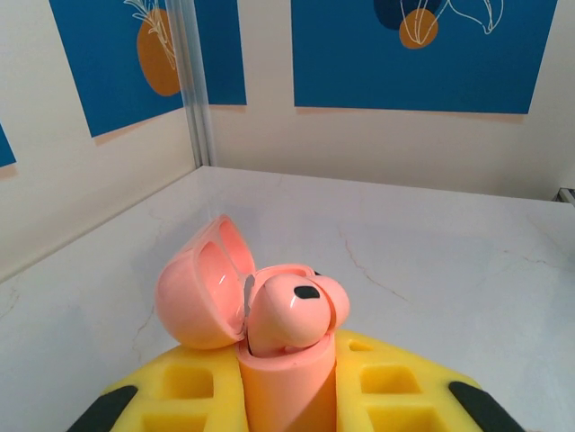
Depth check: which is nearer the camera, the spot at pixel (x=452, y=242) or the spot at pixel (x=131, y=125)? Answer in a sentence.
Pretty sure it's the spot at pixel (x=452, y=242).
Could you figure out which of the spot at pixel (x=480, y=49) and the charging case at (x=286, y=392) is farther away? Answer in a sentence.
The spot at pixel (x=480, y=49) is deeper.
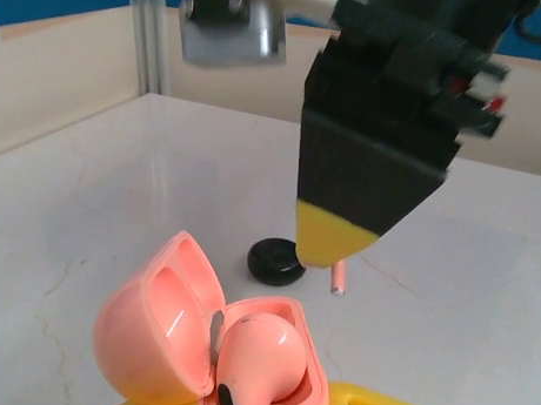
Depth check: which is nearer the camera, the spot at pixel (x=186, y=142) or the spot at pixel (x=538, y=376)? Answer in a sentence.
Pretty sure it's the spot at pixel (x=538, y=376).
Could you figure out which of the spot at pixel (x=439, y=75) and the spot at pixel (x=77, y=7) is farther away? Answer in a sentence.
The spot at pixel (x=77, y=7) is deeper.
